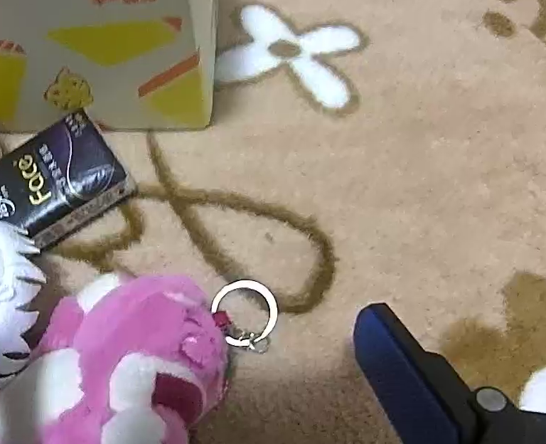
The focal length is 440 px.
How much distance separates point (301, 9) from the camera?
0.251m

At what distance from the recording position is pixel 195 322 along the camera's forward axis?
126 mm

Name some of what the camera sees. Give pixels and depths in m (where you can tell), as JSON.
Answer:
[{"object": "black tissue pack", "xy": [55, 185], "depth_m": 0.164}, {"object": "pink plush bear", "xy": [101, 406], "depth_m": 0.105}, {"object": "open cardboard box", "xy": [30, 21], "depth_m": 0.136}, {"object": "key ring", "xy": [244, 310]}]

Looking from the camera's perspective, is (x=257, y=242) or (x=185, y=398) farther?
(x=257, y=242)

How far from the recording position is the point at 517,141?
21.0 centimetres

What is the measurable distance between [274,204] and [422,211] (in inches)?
2.66

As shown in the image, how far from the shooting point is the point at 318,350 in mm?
160

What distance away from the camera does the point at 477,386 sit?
0.156 m

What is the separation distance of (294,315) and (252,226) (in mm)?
41

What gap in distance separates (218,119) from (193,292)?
106mm

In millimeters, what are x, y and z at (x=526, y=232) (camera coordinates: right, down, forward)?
(125, 8, 188)

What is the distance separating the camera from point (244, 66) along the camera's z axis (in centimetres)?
22.6

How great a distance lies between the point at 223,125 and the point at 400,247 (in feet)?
0.329

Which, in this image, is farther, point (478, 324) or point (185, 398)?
point (478, 324)

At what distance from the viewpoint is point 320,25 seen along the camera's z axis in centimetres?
24.3

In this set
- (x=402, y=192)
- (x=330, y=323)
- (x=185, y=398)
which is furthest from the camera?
(x=402, y=192)

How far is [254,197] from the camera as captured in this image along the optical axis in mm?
188

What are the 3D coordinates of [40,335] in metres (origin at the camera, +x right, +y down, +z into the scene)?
(-0.083, 0.044, 0.141)
